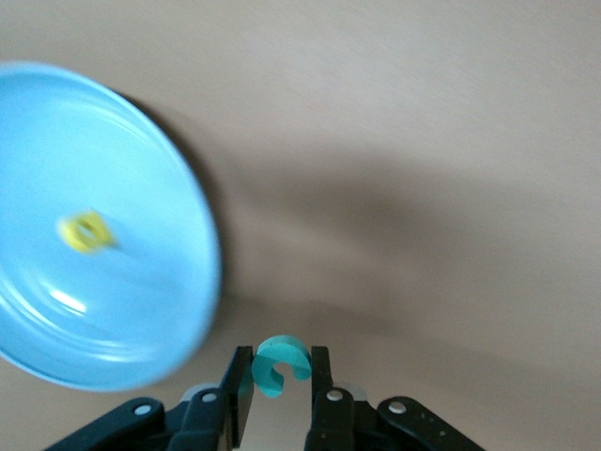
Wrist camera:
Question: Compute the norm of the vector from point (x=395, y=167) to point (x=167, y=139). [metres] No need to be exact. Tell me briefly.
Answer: Looks like 0.12 m.

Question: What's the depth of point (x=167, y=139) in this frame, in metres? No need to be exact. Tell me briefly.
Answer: Roughly 0.19 m from the viewpoint.

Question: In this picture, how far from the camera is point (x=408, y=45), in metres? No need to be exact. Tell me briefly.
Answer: Approximately 0.18 m.

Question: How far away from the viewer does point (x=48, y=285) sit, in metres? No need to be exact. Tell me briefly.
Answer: Roughly 0.25 m.

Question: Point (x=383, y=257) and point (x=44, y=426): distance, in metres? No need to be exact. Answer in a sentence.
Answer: I get 0.30 m.

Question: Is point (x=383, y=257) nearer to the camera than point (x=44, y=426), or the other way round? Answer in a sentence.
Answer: Point (x=383, y=257) is closer.

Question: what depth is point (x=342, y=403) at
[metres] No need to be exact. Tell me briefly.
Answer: Roughly 0.11 m from the viewpoint.

